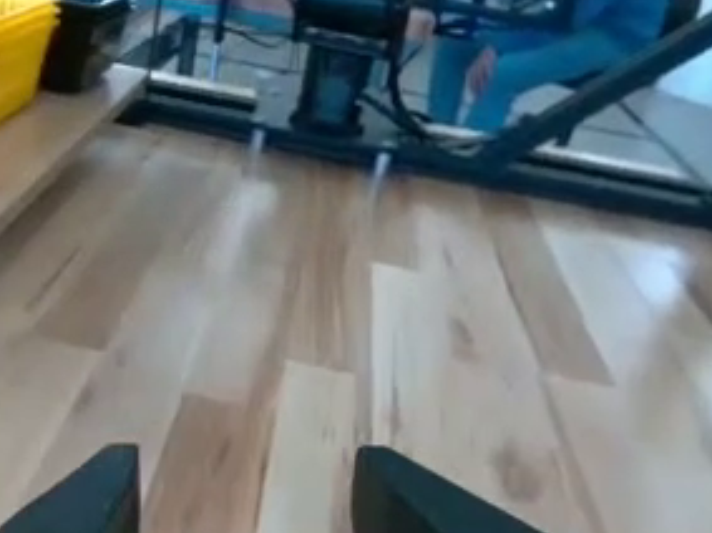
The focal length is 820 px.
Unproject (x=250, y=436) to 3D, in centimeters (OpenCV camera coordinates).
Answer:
(-4.6, 7.4, 34.8)

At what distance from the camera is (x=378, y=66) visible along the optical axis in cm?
73.9

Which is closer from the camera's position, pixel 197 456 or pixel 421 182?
pixel 197 456

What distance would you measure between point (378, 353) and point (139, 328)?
127 millimetres

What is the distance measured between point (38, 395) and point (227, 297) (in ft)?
0.467

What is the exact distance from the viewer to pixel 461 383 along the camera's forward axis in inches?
17.03

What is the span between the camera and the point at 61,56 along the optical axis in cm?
57.4

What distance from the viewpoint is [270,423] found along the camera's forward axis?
14.24 inches

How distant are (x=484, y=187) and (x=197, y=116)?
0.829 feet

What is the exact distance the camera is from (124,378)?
1.193 feet

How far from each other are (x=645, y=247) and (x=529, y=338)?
0.227 m

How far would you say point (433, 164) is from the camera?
0.732m

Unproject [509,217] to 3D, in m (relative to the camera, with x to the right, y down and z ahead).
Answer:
(0.115, -0.037, 0.682)

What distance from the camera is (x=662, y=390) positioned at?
18.80 inches

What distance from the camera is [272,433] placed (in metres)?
0.355

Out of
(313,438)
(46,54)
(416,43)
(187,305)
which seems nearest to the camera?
(313,438)

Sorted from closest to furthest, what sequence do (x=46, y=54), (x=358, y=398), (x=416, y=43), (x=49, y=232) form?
(x=358, y=398) → (x=49, y=232) → (x=46, y=54) → (x=416, y=43)

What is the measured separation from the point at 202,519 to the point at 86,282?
0.189 meters

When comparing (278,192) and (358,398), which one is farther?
(278,192)

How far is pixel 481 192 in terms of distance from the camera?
72.8cm

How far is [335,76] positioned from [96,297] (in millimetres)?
354

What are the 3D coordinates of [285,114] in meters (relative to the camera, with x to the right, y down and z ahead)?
(-0.065, -0.133, 0.732)
